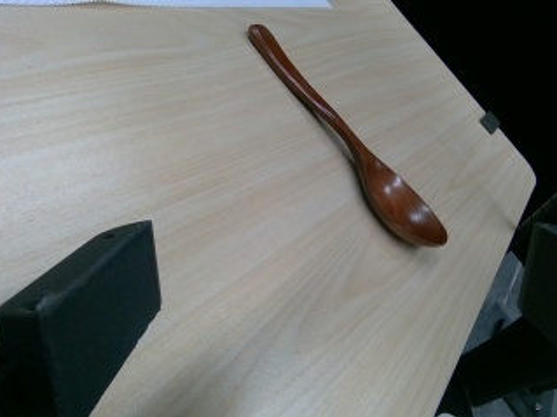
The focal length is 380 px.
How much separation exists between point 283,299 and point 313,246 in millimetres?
35

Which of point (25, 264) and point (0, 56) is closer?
point (25, 264)

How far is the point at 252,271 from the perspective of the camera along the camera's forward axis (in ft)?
0.531

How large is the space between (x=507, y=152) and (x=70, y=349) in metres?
0.454

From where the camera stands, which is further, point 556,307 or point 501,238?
point 501,238

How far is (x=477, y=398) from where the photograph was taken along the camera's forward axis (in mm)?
444

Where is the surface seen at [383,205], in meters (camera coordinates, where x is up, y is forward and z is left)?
(0.002, 0.216, -0.061)

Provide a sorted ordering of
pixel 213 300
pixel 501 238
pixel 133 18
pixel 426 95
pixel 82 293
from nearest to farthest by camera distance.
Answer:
1. pixel 82 293
2. pixel 213 300
3. pixel 133 18
4. pixel 501 238
5. pixel 426 95

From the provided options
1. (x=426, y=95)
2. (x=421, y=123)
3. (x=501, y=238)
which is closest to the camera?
(x=501, y=238)

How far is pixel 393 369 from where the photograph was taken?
0.172 metres

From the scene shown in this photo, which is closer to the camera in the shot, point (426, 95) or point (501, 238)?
point (501, 238)

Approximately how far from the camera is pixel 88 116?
161 mm

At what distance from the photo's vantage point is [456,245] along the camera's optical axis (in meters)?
0.254

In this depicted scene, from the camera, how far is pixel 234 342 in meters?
0.142

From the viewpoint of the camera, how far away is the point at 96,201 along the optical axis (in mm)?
144

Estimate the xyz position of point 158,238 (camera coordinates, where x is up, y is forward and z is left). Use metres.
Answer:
(-0.011, 0.149, 0.046)

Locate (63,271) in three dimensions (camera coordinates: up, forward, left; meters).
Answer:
(-0.011, 0.069, 0.038)

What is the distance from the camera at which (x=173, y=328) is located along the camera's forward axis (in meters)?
0.134

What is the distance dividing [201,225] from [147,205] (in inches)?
0.89

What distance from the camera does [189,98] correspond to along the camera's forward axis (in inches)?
7.70

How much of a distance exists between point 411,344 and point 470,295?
7.3cm

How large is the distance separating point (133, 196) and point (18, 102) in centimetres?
5.4

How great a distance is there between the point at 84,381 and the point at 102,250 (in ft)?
0.077
